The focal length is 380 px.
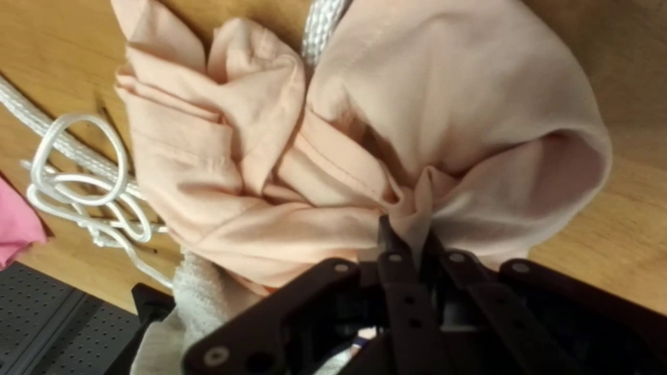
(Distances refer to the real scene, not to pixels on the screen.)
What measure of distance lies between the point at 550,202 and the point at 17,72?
336 millimetres

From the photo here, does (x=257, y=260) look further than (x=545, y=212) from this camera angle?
Yes

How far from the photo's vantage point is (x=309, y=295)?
0.344 ft

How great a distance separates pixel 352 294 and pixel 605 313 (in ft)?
0.221

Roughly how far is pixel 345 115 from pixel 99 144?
0.686 feet

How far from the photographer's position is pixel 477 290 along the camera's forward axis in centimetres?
10.1

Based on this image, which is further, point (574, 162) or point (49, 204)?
point (49, 204)

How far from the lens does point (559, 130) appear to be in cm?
14.6

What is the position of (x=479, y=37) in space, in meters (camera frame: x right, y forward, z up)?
(0.055, 0.146, 0.058)

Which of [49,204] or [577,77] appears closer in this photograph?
[577,77]

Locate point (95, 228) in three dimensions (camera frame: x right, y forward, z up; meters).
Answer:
(-0.212, 0.338, -0.034)

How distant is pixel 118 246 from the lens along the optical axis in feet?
1.180

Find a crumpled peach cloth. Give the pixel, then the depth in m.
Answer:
(334, 182), 0.177 m

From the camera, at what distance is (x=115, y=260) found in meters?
0.388

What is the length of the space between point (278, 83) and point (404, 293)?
0.118 m

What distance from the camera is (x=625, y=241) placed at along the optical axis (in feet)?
0.628

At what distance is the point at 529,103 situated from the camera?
14.6 centimetres

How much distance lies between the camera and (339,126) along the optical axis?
0.175m
